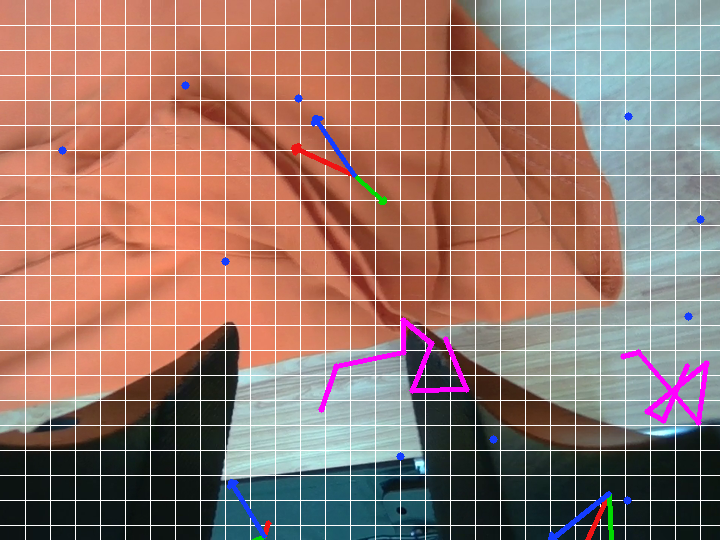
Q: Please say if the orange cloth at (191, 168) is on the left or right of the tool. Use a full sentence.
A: In this image, the orange cloth at (191, 168) sits on the gripper's left.
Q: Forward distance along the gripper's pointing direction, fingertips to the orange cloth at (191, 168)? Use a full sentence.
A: Only counting the approach direction, the orange cloth at (191, 168) is forward of the fingertip plane by 3.9 in.
